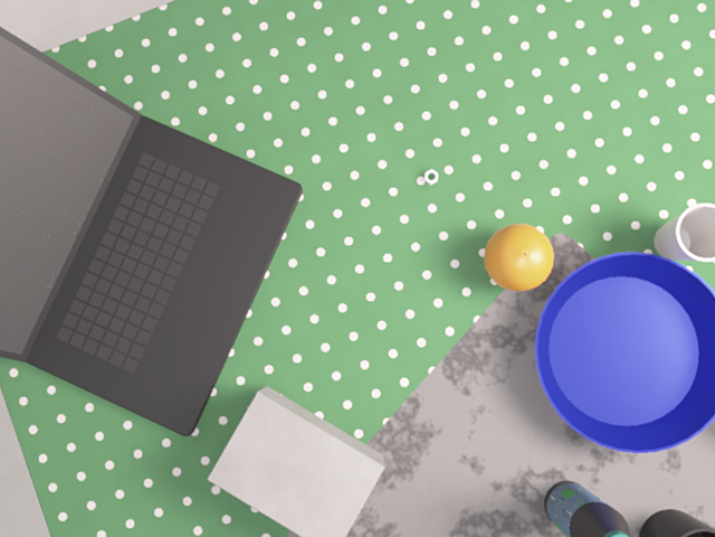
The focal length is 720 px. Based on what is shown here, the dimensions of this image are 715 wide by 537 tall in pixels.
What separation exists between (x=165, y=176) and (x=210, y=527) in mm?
451

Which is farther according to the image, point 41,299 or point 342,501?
point 41,299

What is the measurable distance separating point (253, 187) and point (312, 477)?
1.209ft

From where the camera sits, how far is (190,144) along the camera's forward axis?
92.9 cm

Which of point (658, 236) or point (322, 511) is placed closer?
point (322, 511)

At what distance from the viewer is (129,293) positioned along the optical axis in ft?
2.992

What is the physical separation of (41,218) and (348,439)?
460 mm

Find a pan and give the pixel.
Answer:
(644, 357)

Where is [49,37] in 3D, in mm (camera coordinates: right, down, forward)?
(-728, -545, 1676)

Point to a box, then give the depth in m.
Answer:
(297, 468), 0.820 m

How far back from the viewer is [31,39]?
1.676m

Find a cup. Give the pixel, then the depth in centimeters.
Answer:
[697,234], 90.3 centimeters

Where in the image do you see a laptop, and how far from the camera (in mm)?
(76, 236), 911 mm

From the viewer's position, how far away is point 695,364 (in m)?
0.906

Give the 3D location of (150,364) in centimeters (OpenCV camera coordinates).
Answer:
(-26.4, 12.2, 90.5)

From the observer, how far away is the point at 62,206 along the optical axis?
884 mm

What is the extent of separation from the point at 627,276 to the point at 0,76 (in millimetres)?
781

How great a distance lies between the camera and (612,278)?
91.7cm

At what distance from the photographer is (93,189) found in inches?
35.83

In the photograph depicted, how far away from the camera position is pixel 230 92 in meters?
0.947
